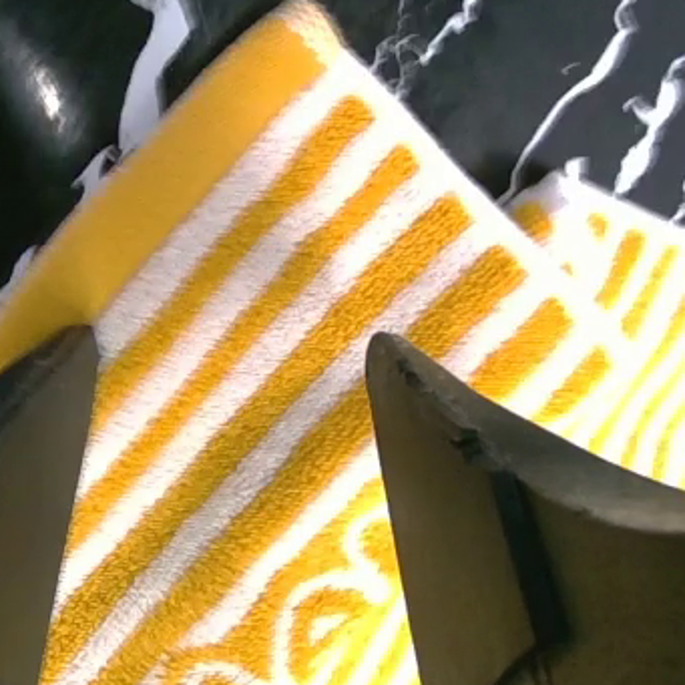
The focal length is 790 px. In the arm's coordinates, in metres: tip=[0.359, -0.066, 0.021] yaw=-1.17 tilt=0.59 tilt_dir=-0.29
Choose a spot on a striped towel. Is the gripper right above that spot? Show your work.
Striped towel: pixel (290, 223)
Where the gripper would land: (223, 348)
Offset right in the picture ≈ 0.013 m
Offset up in the picture ≈ 0.024 m
Picture right, in the arm's axes = (cos(yaw), sin(yaw)) = (cos(-1.17), sin(-1.17)) = (0.390, -0.921)
Picture up, in the arm's axes = (-sin(yaw), cos(yaw)) = (0.921, 0.390)
Move = offset right × picture right + offset up × picture up = 0.013 × (0.390, -0.921) + 0.024 × (0.921, 0.390) = (0.027, -0.003) m
New position = tip + move = (0.359, -0.066) + (0.027, -0.003) = (0.386, -0.069) m
Length of the move = √(0.027² + (-0.003)²) = 0.027 m
Lined up (within 0.02 m)? 0.027 ≥ 0.02, so no
